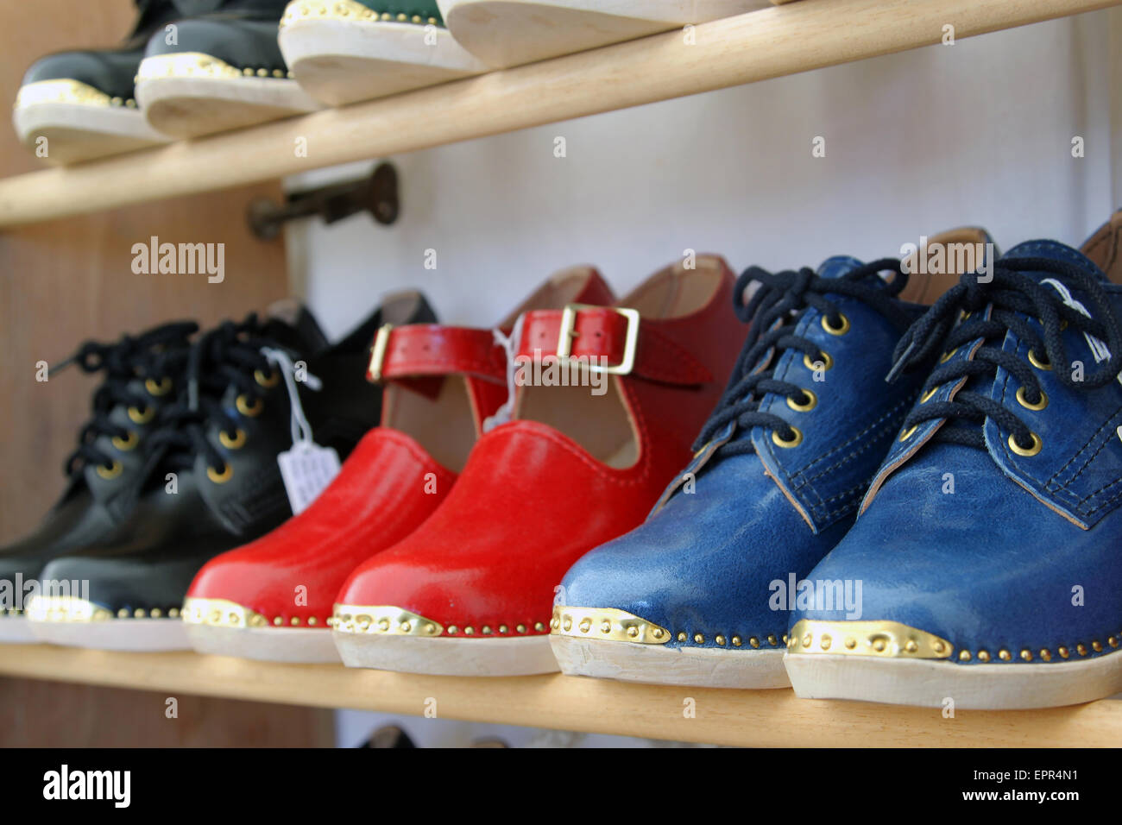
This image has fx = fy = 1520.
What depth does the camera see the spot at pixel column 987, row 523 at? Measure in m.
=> 0.463 m.
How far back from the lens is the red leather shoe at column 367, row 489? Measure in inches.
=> 24.1 in.
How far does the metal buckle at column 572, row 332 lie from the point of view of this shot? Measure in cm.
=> 56.7 cm.
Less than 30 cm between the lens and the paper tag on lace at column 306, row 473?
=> No.
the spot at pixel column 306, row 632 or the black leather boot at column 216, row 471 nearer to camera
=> The spot at pixel column 306, row 632.
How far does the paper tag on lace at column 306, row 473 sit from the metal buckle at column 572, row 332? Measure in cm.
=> 15.3 cm.
